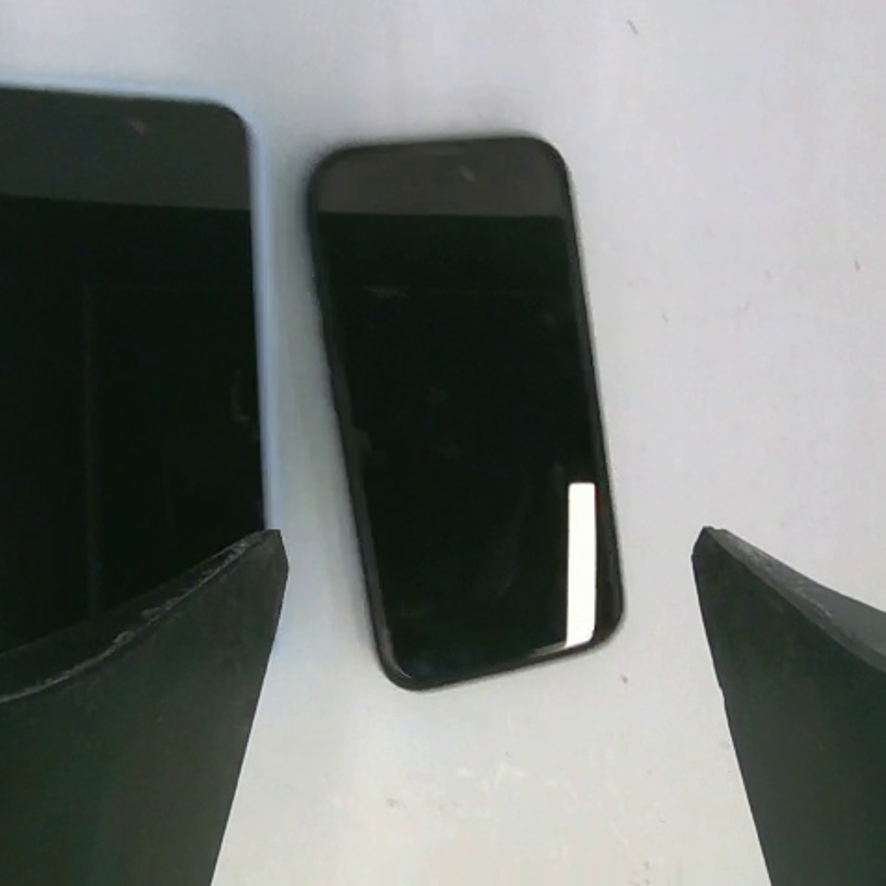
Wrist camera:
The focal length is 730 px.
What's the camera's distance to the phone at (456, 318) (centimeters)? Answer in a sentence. In camera coordinates, the phone at (456, 318) has a depth of 20.4 cm.
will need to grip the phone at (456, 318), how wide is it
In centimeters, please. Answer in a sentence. The physical width of the phone at (456, 318) comes out to 7.7 cm.
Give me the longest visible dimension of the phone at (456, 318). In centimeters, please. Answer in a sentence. The estimate for the length of the phone at (456, 318) is 15.2 cm.
